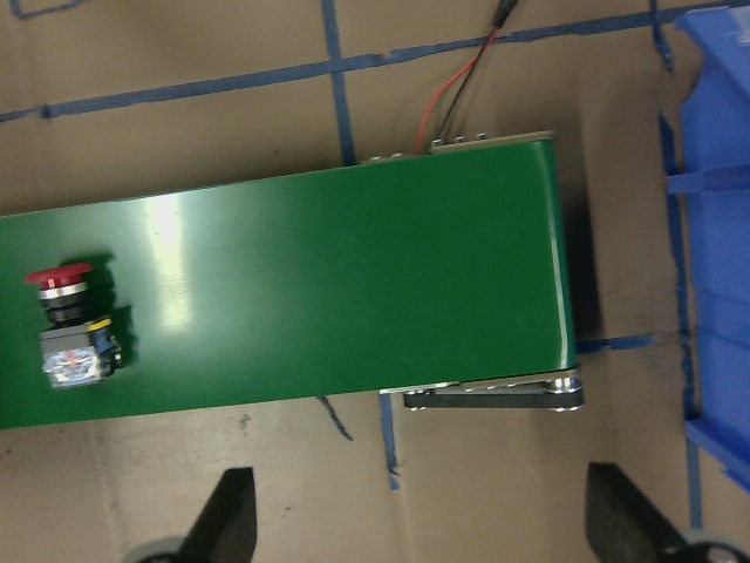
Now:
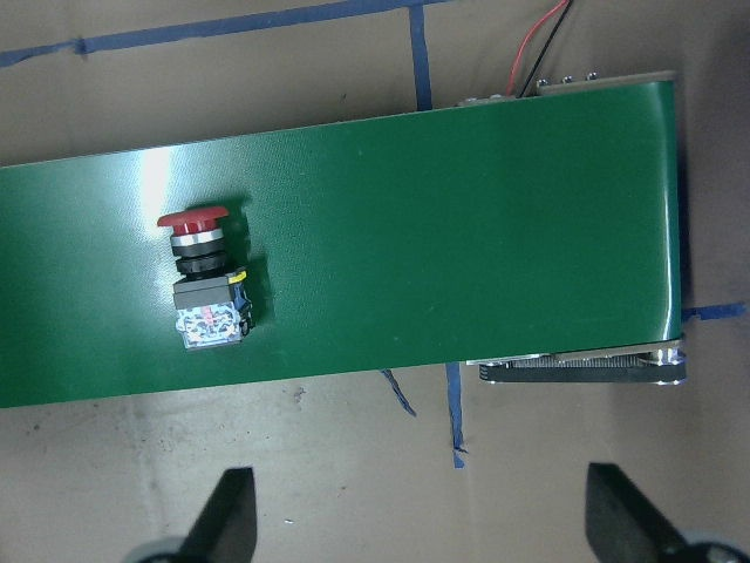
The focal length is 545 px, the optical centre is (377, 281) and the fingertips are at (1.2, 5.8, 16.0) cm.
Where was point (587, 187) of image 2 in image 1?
[479, 234]
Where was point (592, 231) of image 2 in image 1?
[486, 274]
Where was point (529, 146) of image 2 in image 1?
[424, 198]
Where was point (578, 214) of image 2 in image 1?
[472, 258]
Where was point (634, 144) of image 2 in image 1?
[519, 197]
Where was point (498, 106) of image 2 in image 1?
[396, 164]
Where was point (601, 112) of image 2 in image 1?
[488, 168]
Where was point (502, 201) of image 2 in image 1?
[401, 248]
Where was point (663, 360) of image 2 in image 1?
[561, 388]
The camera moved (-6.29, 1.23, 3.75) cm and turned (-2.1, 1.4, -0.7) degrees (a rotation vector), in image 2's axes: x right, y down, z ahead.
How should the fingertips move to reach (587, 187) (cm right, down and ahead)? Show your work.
Same point in image 1: (479, 234)
Lens distortion: small
Without the rotation = (479, 234) rotated by (2.1, -1.4, 0.7) degrees = (466, 215)
Shift in x = 466 - 587 = -121 px
Pixels from centre = 466 - 377 = 89 px
Depth = (focal length * move right - pixels from centre * move ahead) / shift = (545 * (-6.29) - 89 * 3.75) / (-121) = (-3428.05 - 333.75) / (-121) = -3761.8 / (-121) = 31.1 cm
Right of the camera = (x - centre x) * depth / focal length = (587 - 377) * 31.1 / 545 = 12.0 cm
Down from the camera = (y - centre y) * depth / focal length = (187 - 281) * 31.1 / 545 = -5.4 cm
Offset = (right, down, depth) - fingertips = (12.0, -5.4, 31.1) - (1.2, 5.8, 16.0) = (10.8, -11.2, 15.1) cm
Would closing now pinch that exact spot? no
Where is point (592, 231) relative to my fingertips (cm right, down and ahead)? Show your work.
Same point in image 1: (486, 274)
Lens distortion: small
Without the rotation = (486, 274) rotated by (2.1, -1.4, 0.7) degrees = (473, 255)
Shift in x = 473 - 592 = -119 px
Pixels from centre = 473 - 377 = 96 px
Depth = (focal length * move right - pixels from centre * move ahead) / shift = (545 * (-6.29) - 96 * 3.75) / (-119) = (-3428.05 - 360) / (-119) = -3788.05 / (-119) = 31.8 cm
Right of the camera = (x - centre x) * depth / focal length = (592 - 377) * 31.8 / 545 = 12.5 cm
Down from the camera = (y - centre y) * depth / focal length = (231 - 281) * 31.8 / 545 = -2.9 cm
Offset = (right, down, depth) - fingertips = (12.5, -2.9, 31.8) - (1.2, 5.8, 16.0) = (11.3, -8.7, 15.8) cm
Would closing now pinch that exact spot? no
